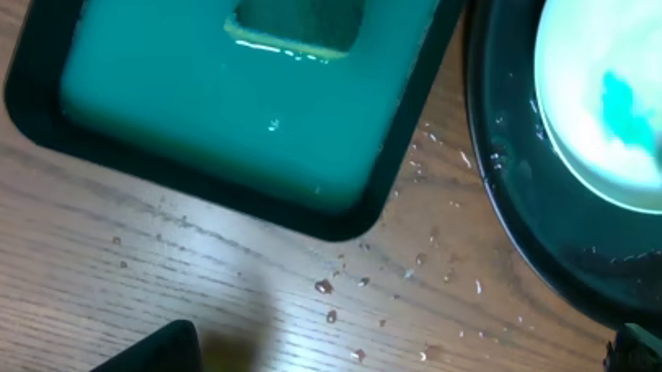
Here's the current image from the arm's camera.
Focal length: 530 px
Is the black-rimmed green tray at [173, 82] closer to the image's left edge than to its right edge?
Yes.
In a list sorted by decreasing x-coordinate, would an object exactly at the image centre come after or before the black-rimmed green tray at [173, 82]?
Before.
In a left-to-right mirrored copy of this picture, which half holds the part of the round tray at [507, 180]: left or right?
Left.
